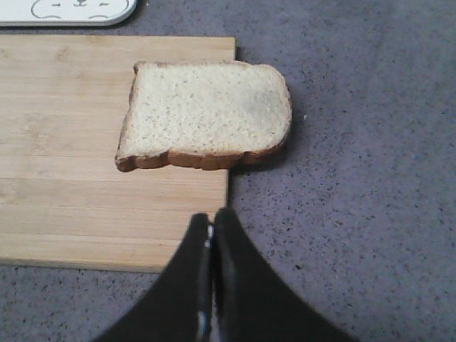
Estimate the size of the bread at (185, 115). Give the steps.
Actual span ≈ 13.6 cm
Edge pixels: (125, 116), (291, 115)
Span in pixels = sqrt((291 - 125)^2 + (116 - 115)^2) = 166 px
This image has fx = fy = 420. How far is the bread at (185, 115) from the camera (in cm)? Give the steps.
Distance = focal length * actual span / span in pixels = 420 * 13.6 / 166 = 34.4 cm
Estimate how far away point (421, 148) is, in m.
0.348
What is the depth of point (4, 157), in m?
0.348
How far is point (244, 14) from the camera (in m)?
0.469
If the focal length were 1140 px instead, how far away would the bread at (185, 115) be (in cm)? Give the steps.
Distance = focal length * actual span / span in pixels = 1140 * 13.6 / 166 = 93.4 cm
